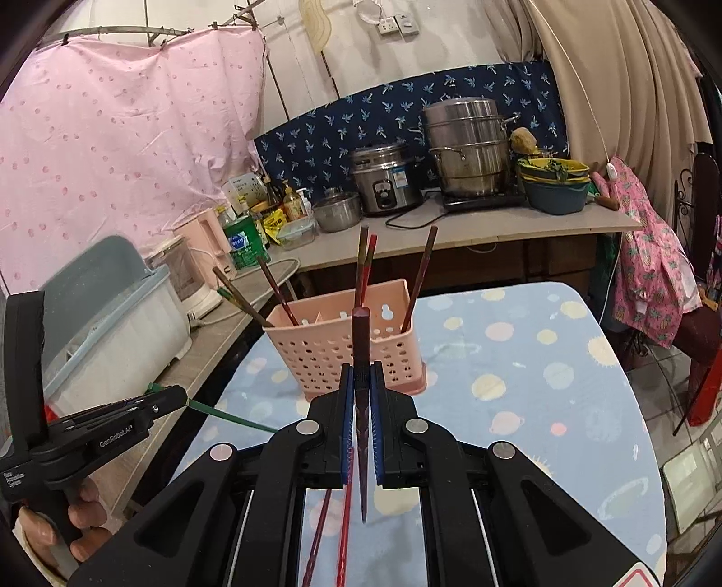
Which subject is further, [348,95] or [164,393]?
[348,95]

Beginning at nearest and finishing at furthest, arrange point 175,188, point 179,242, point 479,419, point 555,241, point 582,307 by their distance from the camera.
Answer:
point 479,419
point 582,307
point 179,242
point 555,241
point 175,188

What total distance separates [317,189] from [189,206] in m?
0.657

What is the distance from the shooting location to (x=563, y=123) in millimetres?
715

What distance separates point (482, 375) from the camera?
351mm

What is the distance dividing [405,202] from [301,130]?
0.638 meters

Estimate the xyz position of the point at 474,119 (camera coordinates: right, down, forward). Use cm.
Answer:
(33.0, -54.1, 64.7)

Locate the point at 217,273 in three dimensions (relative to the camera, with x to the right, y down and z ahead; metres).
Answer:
(-0.175, -0.037, 0.304)

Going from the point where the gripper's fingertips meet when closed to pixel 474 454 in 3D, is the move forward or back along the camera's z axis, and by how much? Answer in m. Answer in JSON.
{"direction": "back", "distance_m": 0.062}

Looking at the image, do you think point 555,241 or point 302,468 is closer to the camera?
point 302,468

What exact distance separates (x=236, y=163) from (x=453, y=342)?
4.027 ft

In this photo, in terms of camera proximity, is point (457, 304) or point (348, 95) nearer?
point (457, 304)

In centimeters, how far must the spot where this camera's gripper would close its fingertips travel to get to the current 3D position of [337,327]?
18.9

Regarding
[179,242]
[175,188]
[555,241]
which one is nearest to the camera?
[179,242]

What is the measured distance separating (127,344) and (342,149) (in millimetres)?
1138

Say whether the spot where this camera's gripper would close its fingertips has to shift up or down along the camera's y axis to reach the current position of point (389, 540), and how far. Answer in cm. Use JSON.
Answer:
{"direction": "down", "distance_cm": 20.3}

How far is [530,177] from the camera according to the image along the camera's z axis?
646 mm

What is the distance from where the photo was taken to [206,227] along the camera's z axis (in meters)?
0.729

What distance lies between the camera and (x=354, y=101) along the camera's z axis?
976mm

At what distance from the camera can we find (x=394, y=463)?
0.065m

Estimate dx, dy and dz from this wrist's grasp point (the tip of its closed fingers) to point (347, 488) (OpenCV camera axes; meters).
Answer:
(-0.018, 0.176, 0.142)

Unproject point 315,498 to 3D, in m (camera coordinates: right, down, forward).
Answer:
(-0.056, 0.230, 0.269)

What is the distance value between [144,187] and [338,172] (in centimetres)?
86.5

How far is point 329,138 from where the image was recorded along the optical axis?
111.0cm

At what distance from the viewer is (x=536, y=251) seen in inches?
29.03

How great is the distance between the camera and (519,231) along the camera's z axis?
2.056 ft

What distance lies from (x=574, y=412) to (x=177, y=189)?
1.173 meters
